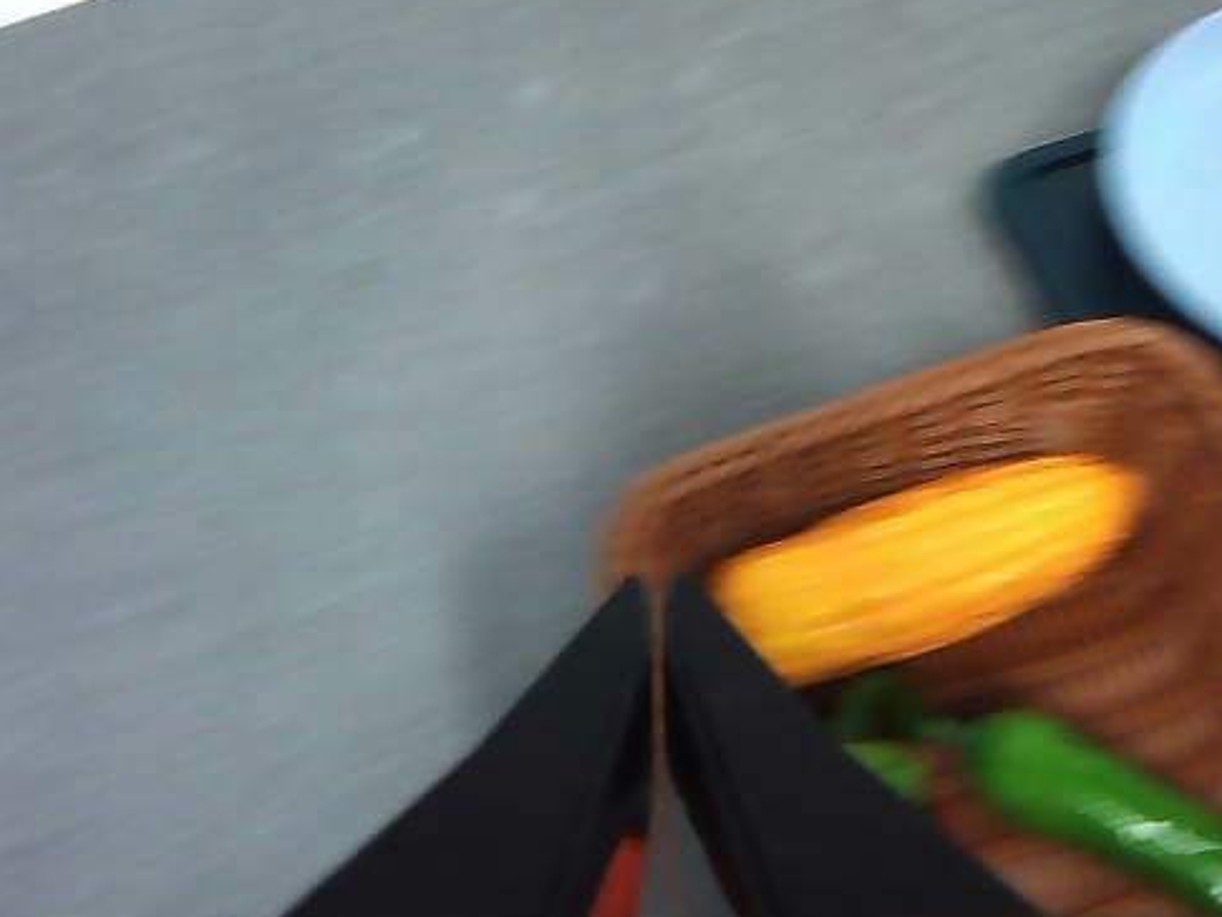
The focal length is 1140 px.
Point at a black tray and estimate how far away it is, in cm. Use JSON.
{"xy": [1046, 192], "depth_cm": 48.6}
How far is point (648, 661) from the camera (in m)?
0.106
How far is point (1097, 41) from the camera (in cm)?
53.8
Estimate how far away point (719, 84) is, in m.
0.565
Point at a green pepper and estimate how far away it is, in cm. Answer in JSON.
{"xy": [1039, 772], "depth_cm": 31.4}
